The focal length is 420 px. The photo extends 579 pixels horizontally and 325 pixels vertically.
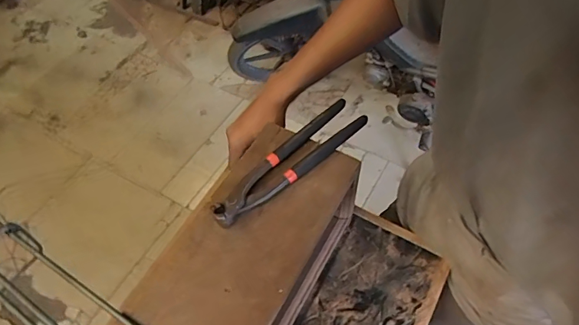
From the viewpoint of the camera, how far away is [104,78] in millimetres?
2204

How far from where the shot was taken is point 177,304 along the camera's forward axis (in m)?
0.418

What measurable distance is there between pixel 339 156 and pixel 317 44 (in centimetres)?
15.5

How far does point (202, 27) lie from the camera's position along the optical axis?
7.842 ft

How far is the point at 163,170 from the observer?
177.7 cm

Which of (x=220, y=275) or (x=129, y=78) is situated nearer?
(x=220, y=275)

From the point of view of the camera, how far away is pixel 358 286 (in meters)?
0.567

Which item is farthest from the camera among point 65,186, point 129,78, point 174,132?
point 129,78

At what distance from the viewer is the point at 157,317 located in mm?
412

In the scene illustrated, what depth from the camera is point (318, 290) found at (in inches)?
22.26

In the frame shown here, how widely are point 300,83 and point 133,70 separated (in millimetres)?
1914

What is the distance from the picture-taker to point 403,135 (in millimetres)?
1837

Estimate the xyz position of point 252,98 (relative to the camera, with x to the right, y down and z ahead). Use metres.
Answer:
(-0.184, -0.315, 2.051)

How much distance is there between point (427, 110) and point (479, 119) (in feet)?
4.305

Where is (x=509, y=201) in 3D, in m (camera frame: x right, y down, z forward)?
(0.185, 0.033, 0.351)

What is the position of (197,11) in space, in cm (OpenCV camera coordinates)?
(-55.9, -92.2, 254.2)

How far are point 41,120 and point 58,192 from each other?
53.9cm

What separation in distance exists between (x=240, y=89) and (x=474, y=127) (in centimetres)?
180.0

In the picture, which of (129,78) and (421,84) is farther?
(129,78)

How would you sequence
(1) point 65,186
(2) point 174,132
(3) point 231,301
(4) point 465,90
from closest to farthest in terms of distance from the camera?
(4) point 465,90, (3) point 231,301, (1) point 65,186, (2) point 174,132

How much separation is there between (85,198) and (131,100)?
603 millimetres

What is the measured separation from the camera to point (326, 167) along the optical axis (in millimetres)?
499

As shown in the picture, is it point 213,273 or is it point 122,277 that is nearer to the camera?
point 213,273
